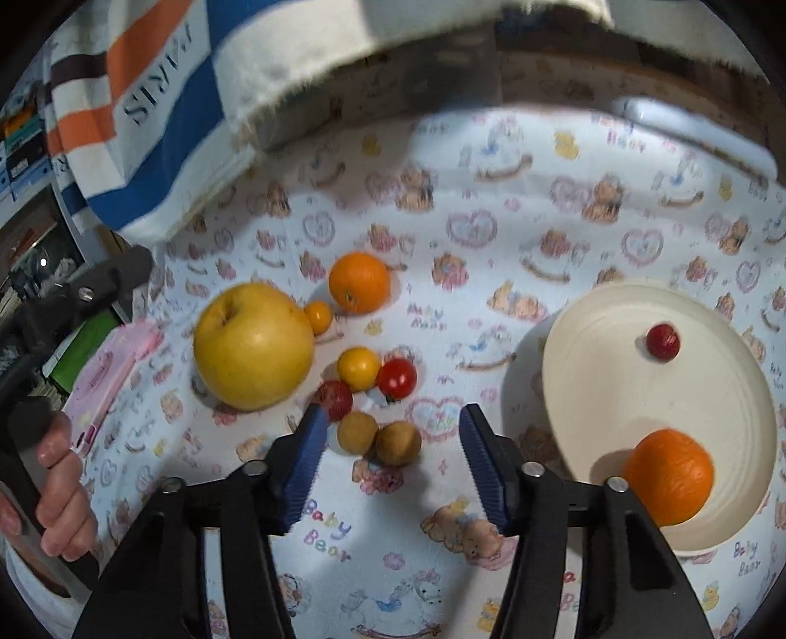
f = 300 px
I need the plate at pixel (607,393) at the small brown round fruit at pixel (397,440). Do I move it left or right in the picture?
left
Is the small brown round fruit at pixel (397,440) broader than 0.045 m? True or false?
false
